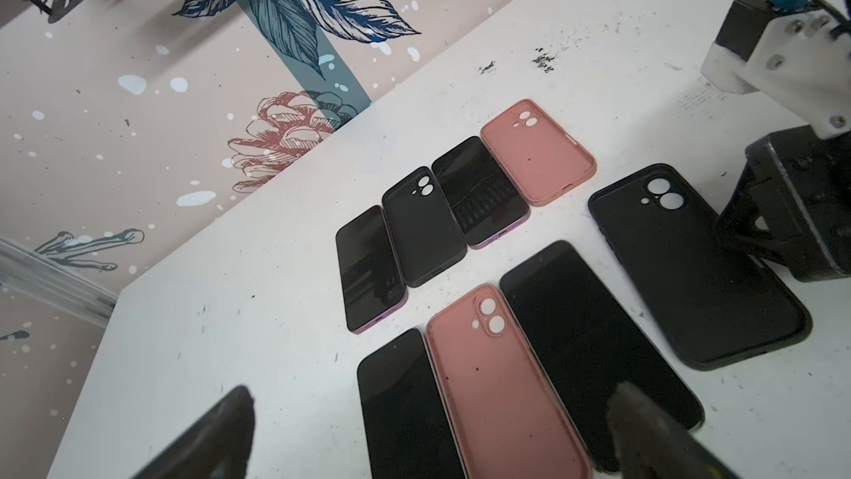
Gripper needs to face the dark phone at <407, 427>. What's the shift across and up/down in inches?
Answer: 0.6 in left, then 7.4 in down
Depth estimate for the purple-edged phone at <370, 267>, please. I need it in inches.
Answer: 16.0 in
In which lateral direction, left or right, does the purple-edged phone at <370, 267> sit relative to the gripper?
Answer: Left
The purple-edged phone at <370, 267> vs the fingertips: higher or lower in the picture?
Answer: Higher
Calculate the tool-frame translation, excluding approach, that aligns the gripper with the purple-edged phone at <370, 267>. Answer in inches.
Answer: 2.4 in left, then 6.3 in down
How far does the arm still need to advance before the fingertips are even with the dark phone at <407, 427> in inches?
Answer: 4.5 in
